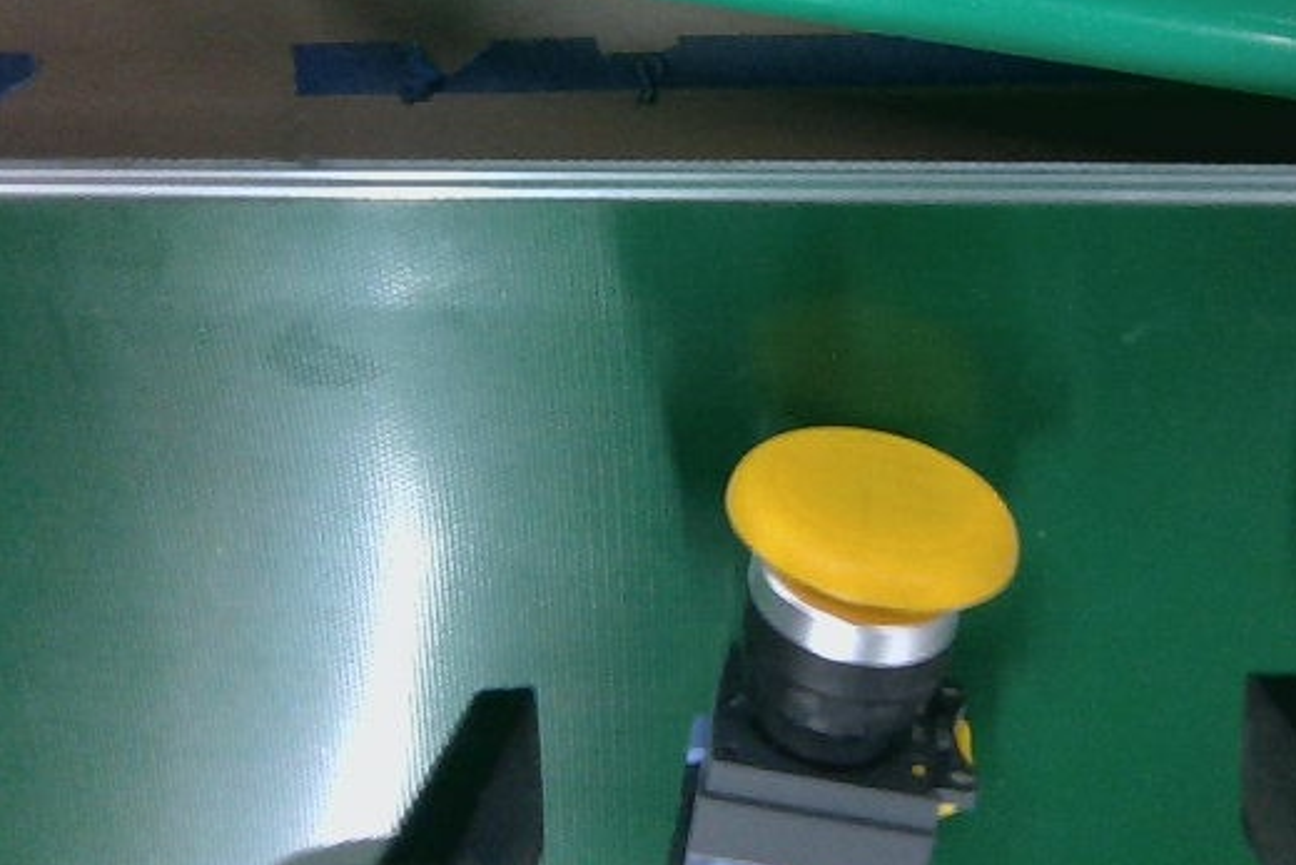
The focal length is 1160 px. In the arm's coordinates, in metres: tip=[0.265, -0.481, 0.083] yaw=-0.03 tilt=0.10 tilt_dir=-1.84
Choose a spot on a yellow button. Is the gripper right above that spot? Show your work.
Yellow button: at (873, 519)
Where the gripper would land: (882, 706)
Gap right in the image ≈ -0.001 m
Gap up in the image ≈ 0.028 m
Image right, in the arm's axes = (cos(yaw), sin(yaw)) = (cos(-0.03), sin(-0.03)) = (1.000, -0.030)
Image up, in the arm's axes = (-sin(yaw), cos(yaw)) = (0.030, 1.000)
Move = gap right · image right + gap up · image up = -0.001 · (1.000, -0.030) + 0.028 · (0.030, 1.000) = (0.000, 0.028) m
New position = tip + move = (0.265, -0.481) + (0.000, 0.028) = (0.265, -0.453) m
Length of the move = √(0.000² + 0.028²) = 0.028 m
Lined up (within 0.02 m)? 0.028 ≥ 0.02, so no
